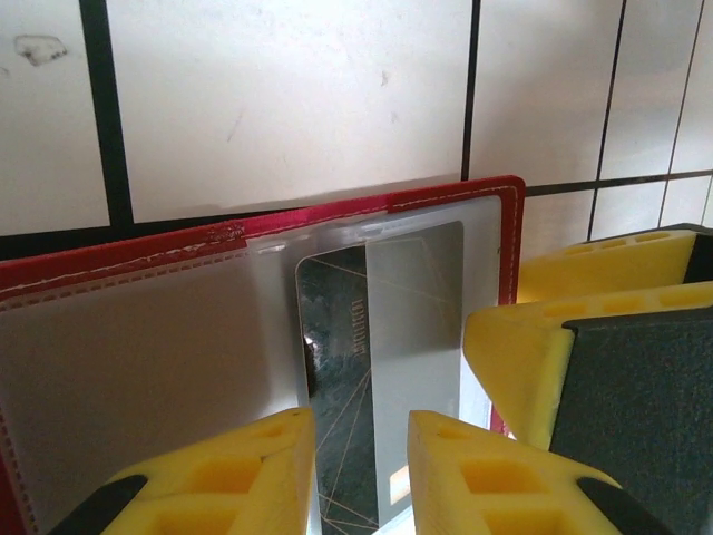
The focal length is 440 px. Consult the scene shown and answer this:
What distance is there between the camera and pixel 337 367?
11.1cm

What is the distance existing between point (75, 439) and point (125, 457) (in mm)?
10

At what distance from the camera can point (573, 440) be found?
0.100 meters

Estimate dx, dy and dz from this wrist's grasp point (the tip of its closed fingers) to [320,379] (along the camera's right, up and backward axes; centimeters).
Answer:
(-1.0, 0.7, -1.5)

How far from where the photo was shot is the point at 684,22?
228 millimetres

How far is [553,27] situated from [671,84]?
13.0 cm

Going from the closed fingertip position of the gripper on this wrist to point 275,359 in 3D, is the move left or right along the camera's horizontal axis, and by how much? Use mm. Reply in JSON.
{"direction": "left", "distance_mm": 19}

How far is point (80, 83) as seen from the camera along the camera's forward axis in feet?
0.234

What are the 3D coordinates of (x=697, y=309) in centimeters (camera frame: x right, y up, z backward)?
(7.0, -0.8, -8.8)

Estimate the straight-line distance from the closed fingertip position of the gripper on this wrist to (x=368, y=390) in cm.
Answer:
2.7

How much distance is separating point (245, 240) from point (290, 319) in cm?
2.2

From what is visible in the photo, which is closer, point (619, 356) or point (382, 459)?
point (619, 356)

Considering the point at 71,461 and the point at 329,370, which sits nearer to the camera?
the point at 71,461

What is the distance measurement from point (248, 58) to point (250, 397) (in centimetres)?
7.2

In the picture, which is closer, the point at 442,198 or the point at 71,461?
the point at 71,461

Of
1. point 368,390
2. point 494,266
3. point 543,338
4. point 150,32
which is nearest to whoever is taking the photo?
point 150,32

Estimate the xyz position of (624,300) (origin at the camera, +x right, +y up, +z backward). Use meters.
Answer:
(0.064, -0.007, -0.104)

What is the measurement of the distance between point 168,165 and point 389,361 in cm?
7.5

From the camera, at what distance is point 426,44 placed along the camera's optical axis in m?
0.117

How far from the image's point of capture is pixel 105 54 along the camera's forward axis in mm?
73

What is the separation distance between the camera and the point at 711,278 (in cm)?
13.9

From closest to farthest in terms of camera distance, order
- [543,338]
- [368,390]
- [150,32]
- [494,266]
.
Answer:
[150,32]
[543,338]
[368,390]
[494,266]

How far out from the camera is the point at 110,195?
0.255ft

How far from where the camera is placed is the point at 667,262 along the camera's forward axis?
144mm

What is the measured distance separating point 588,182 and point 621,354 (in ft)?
0.427

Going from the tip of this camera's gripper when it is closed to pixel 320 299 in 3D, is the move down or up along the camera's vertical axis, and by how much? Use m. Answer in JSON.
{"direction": "up", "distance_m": 0.027}

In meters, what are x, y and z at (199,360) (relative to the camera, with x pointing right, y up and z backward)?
(-0.032, -0.018, -0.090)
